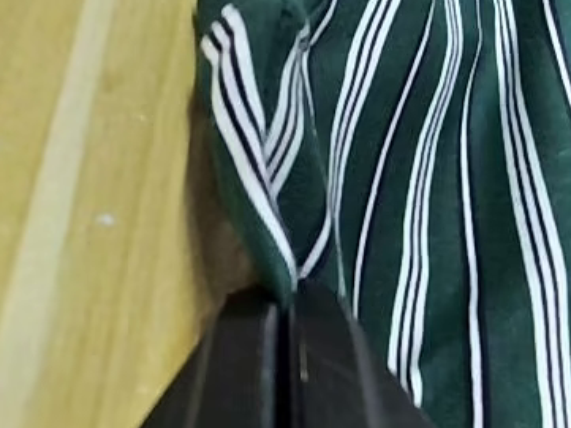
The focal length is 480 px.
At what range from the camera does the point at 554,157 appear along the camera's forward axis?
0.606 feet

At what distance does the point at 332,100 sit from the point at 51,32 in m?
0.07

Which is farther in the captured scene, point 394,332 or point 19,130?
point 394,332

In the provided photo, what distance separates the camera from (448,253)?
14.8 cm

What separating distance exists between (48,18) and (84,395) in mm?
75

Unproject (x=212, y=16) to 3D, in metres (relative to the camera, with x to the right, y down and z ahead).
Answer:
(-0.017, -0.045, 0.113)

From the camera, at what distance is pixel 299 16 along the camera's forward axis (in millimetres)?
124

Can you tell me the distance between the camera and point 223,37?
0.11 m

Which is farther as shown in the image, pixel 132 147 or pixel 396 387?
pixel 132 147

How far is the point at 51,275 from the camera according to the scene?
0.09 meters

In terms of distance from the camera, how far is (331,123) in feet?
0.45

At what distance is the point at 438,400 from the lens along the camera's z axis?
129mm

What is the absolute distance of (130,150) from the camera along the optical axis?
0.336 feet

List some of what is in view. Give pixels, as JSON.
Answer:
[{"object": "striped cloth", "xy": [484, 136]}]

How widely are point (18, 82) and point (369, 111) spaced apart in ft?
0.31

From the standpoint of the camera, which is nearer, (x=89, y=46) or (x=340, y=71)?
(x=89, y=46)

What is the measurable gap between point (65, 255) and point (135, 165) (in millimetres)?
25

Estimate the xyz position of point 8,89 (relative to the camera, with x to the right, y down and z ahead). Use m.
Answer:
(-0.051, -0.023, 0.086)
